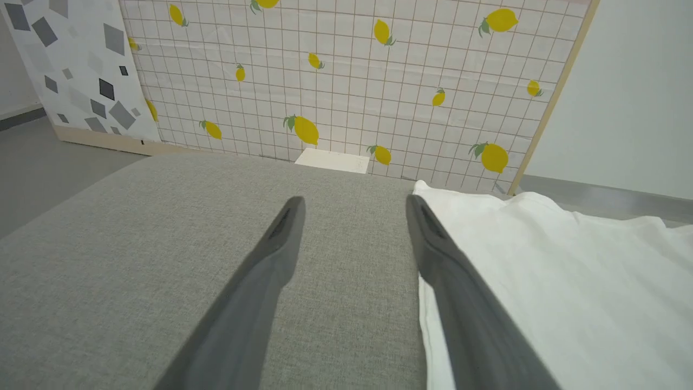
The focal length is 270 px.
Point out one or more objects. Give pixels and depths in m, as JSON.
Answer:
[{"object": "lemon-patterned grid panel", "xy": [351, 81], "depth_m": 0.772}, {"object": "white box", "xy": [333, 160], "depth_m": 0.862}]

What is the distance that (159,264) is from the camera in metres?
0.21

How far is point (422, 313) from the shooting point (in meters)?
0.18

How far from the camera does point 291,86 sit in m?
0.81

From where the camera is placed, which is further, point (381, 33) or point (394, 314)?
point (381, 33)

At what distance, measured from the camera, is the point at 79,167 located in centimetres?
97.4

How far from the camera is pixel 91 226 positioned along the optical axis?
0.25m

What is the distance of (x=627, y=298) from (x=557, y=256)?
57mm

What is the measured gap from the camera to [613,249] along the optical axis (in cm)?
25.7

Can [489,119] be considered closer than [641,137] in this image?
Yes

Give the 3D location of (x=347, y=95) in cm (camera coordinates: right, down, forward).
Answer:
(0.6, -27.2, 79.6)

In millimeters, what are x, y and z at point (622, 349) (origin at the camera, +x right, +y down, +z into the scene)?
(189, 111, 168)

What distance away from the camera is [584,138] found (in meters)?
0.89

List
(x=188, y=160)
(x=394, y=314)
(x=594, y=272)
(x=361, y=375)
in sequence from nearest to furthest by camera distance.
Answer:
1. (x=361, y=375)
2. (x=394, y=314)
3. (x=594, y=272)
4. (x=188, y=160)

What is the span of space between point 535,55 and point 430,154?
0.36 m

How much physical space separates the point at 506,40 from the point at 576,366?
0.73 meters

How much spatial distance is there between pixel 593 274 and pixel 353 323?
0.22 meters

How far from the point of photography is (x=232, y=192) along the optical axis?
310mm
